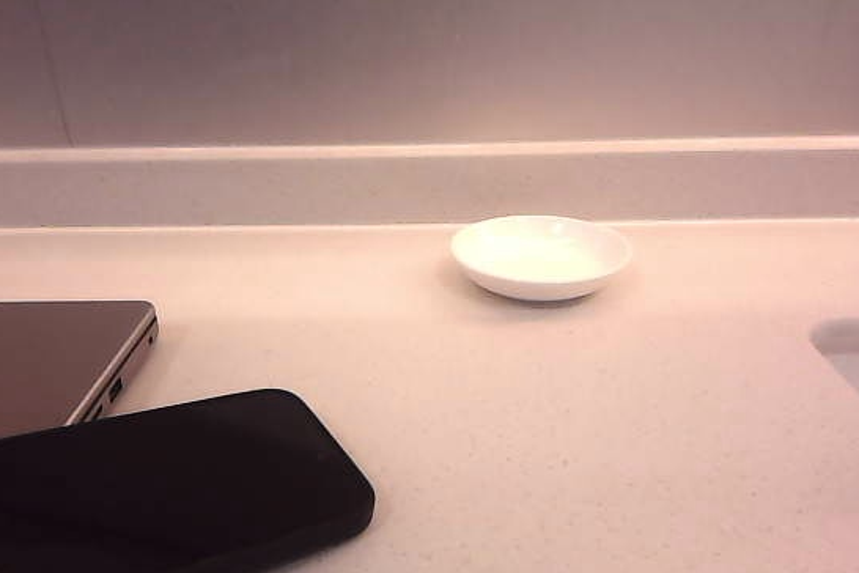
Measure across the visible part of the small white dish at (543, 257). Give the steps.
Physical size ~ 9.7 cm
Edges: (453, 259), (630, 259)
Size in the image = 630 - 453 = 177 px
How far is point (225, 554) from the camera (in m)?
0.220
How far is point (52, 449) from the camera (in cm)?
24.2
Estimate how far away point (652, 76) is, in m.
0.469
